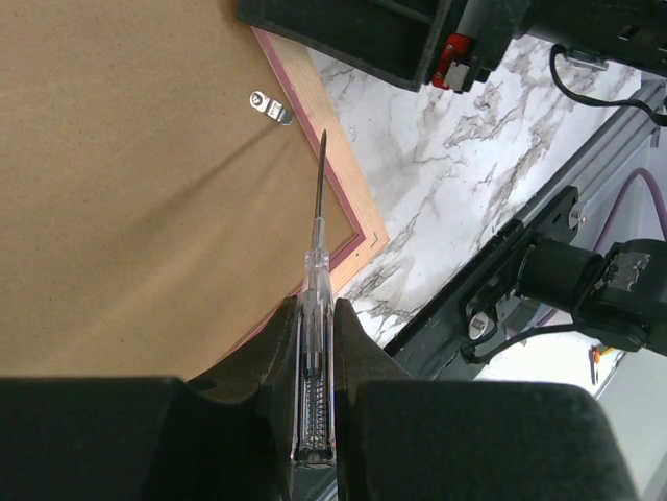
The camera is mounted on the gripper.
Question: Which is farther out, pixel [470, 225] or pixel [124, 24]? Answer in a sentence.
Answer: Pixel [470, 225], it's more distant.

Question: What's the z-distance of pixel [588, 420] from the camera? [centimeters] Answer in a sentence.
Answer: That's 3.2 cm.

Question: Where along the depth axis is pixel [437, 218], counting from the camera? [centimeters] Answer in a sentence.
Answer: The depth is 31.4 cm.

